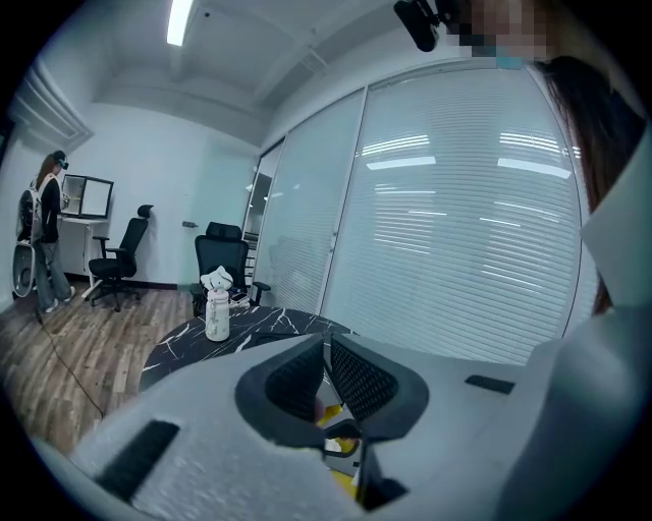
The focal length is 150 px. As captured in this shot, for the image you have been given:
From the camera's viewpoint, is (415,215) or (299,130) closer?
(415,215)

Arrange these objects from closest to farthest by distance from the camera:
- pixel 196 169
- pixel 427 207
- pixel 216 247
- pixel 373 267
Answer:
pixel 427 207, pixel 373 267, pixel 216 247, pixel 196 169

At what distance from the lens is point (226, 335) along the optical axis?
1.422ft

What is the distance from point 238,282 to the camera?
4.506ft

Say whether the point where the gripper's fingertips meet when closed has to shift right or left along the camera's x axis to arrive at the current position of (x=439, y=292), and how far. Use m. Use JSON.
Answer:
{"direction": "right", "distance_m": 0.422}

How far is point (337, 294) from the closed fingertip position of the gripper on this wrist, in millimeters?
734

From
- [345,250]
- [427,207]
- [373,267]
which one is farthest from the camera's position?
[345,250]

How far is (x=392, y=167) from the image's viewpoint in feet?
2.199

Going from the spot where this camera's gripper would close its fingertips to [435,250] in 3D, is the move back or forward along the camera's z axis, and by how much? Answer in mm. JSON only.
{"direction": "forward", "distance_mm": 420}

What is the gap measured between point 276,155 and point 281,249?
177.9 centimetres

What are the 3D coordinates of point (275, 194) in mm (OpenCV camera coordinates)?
(-530, -662, 1483)

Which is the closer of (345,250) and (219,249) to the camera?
(345,250)

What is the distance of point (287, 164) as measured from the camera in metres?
1.397

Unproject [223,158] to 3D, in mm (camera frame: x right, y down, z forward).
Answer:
(-1554, -1518, 1816)

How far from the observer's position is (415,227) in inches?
23.21

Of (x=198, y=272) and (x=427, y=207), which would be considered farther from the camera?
(x=198, y=272)

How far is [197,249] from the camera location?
1115 millimetres

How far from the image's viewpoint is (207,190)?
1.786 meters

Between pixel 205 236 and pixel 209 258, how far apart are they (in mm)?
218

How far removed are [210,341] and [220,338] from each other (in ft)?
0.130

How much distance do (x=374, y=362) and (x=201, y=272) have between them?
152.2cm

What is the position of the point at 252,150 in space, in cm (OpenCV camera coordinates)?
(-123.1, -179.7, 208.1)

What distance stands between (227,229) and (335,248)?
1186 millimetres

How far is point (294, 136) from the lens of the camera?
1.411 meters

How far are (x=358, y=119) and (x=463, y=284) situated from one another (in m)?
1.138

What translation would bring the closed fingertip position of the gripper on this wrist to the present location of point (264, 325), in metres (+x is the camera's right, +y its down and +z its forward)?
(-0.271, 0.228, 0.483)

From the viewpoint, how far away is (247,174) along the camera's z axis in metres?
2.130
